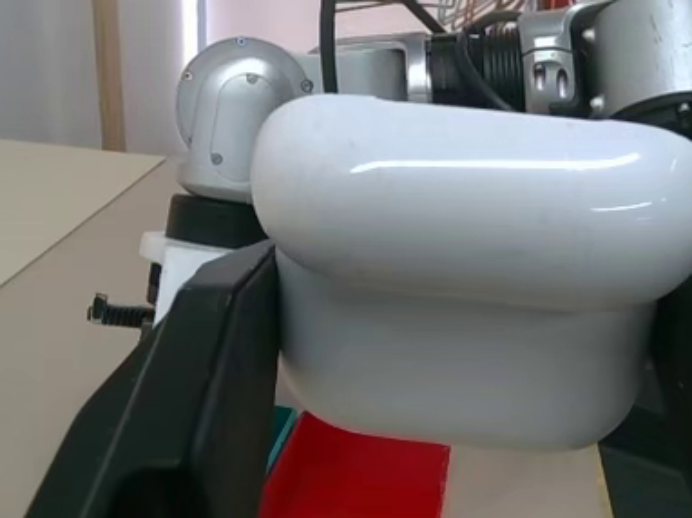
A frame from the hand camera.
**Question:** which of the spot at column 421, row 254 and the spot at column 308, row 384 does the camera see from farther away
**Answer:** the spot at column 308, row 384

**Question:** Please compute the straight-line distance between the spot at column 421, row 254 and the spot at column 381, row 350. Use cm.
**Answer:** approximately 2.1 centimetres

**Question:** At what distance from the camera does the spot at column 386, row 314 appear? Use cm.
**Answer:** approximately 9.3 centimetres

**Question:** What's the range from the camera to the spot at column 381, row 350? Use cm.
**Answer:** approximately 9.5 centimetres

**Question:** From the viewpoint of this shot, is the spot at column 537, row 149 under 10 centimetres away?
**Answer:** yes

